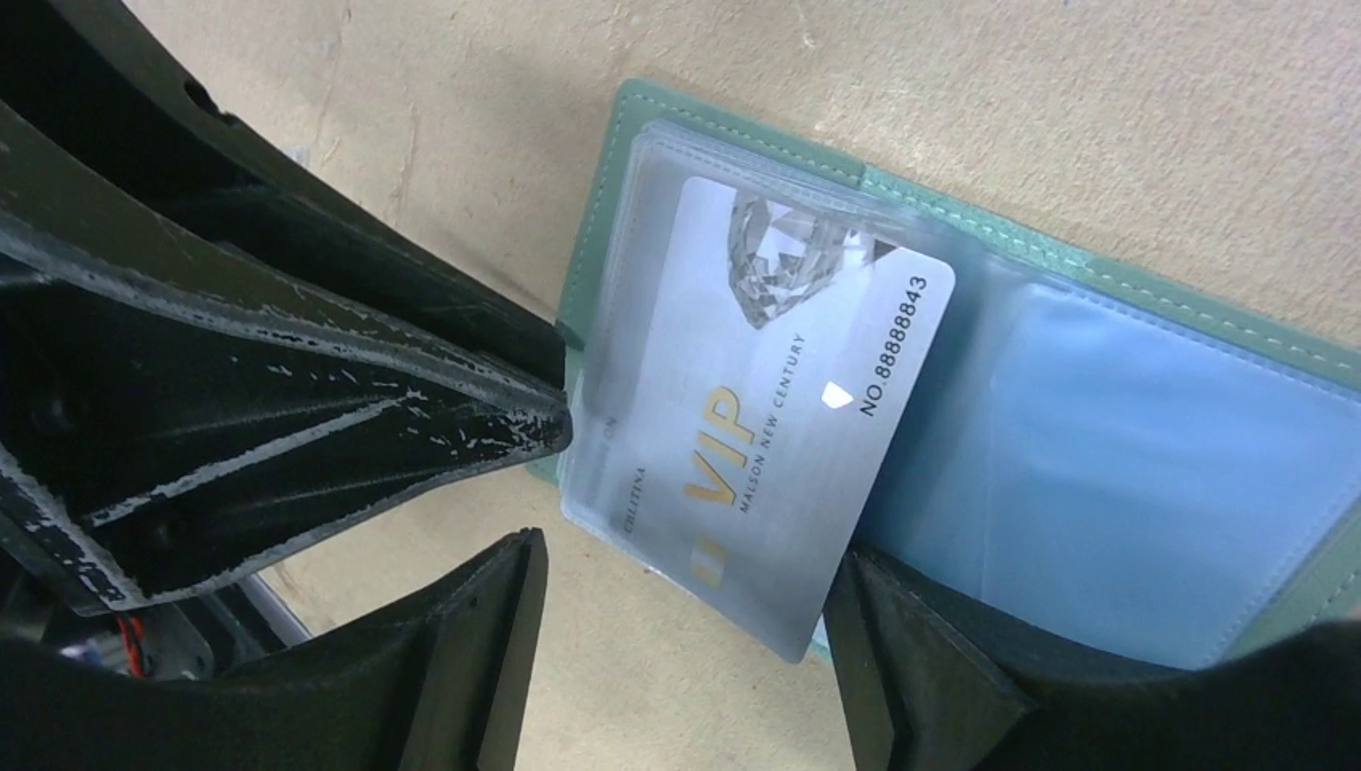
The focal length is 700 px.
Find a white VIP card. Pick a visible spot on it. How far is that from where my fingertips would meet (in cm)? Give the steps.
Where the fingertips would meet: at (681, 565), depth ~ 14.6 cm
White VIP card: at (739, 410), depth ~ 14.2 cm
Ahead = object depth - fingertip depth = 14.2 - 14.6 = -0.4 cm
Right of the fingertips ~ 1.2 cm
Down from the fingertips ~ -3.2 cm
Straight-line distance = sqrt(ahead**2 + right**2 + down**2) = sqrt((-0.4)**2 + 1.2**2 + (-3.2)**2) = 3.4 cm
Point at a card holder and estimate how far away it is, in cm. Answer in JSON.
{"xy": [1117, 485], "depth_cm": 12.6}
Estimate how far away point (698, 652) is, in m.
0.18
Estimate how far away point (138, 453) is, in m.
0.11
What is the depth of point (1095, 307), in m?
0.12
